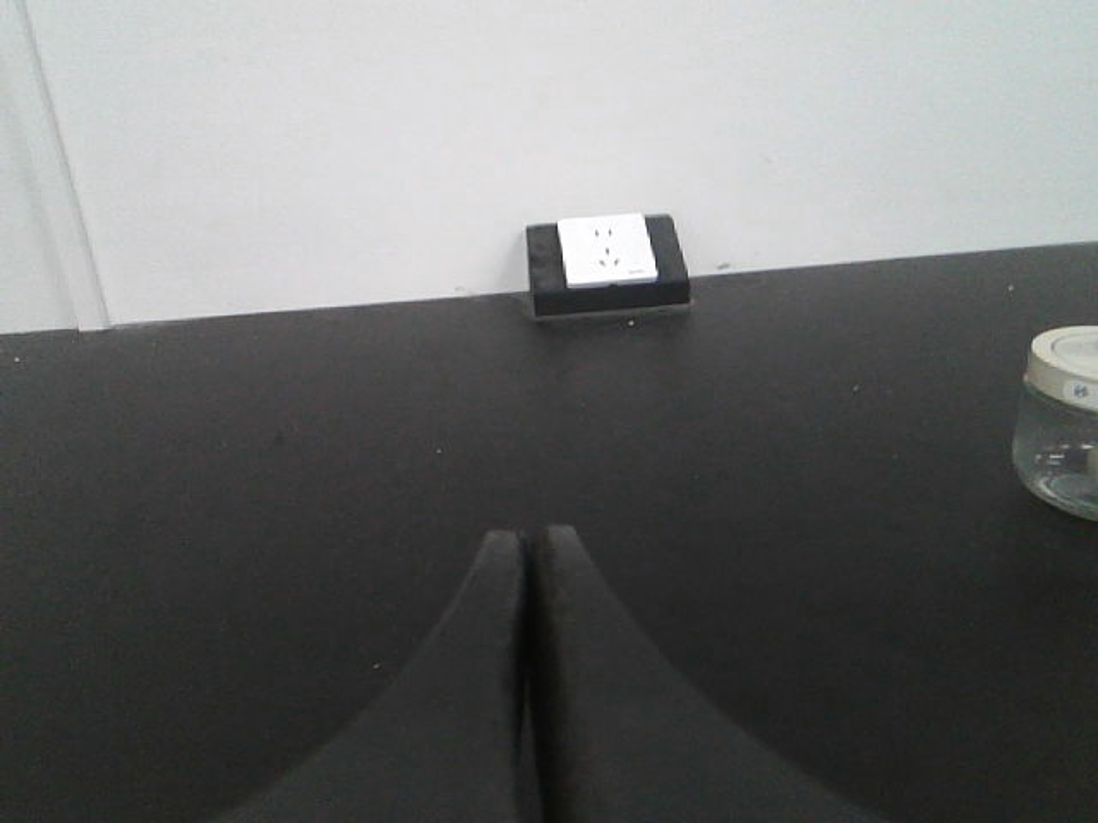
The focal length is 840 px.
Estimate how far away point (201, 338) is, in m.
0.774
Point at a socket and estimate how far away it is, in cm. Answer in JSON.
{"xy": [609, 261], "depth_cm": 78.4}
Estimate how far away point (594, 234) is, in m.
0.807
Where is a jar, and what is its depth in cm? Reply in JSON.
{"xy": [1062, 424], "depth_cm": 41.1}
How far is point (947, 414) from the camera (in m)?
0.543
